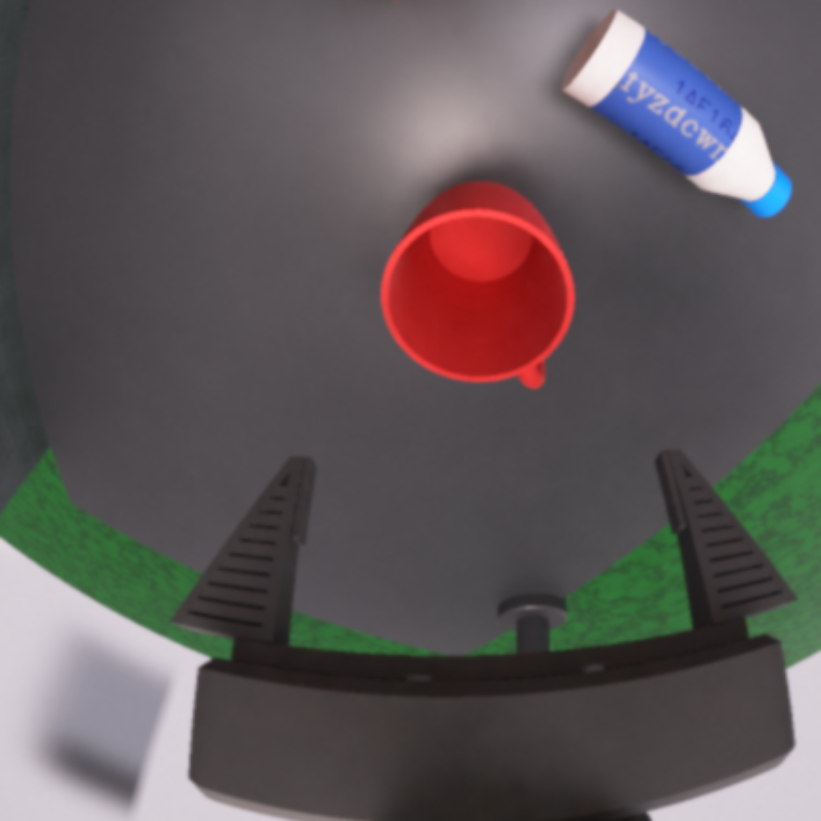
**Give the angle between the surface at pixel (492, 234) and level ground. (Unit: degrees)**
about 0 degrees

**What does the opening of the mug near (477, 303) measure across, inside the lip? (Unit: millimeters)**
about 73 mm

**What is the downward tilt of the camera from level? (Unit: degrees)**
about 48 degrees

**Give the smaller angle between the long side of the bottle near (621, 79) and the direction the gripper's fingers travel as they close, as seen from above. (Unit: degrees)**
about 28 degrees

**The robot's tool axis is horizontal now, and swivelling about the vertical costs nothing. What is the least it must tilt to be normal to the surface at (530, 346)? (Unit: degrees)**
about 1 degree

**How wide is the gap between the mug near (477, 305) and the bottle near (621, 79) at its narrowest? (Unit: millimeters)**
about 56 mm

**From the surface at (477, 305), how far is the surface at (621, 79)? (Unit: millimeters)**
about 142 mm

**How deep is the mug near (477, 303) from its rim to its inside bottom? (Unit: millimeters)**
about 88 mm

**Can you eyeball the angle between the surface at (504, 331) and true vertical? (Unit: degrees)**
about 3 degrees

